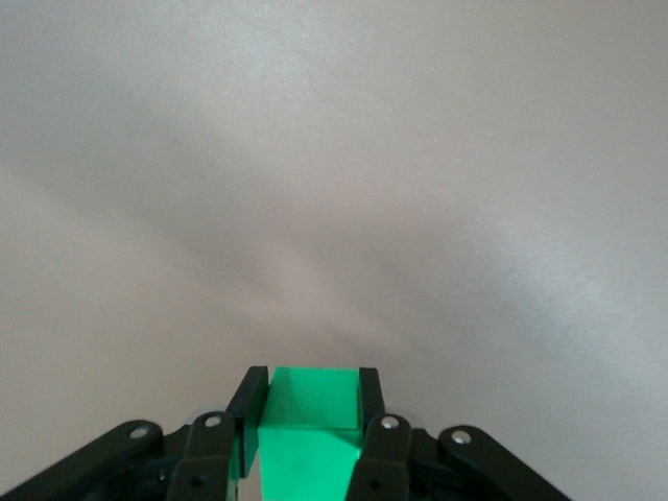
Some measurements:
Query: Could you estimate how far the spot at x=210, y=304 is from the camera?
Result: 26.9 centimeters
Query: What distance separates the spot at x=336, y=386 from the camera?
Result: 14.5 centimeters
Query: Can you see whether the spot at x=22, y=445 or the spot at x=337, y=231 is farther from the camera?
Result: the spot at x=22, y=445
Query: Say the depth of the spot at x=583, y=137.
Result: 22.6 centimeters
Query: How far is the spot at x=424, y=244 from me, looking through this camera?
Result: 24.8 centimeters
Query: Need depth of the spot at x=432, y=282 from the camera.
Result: 25.4 centimeters
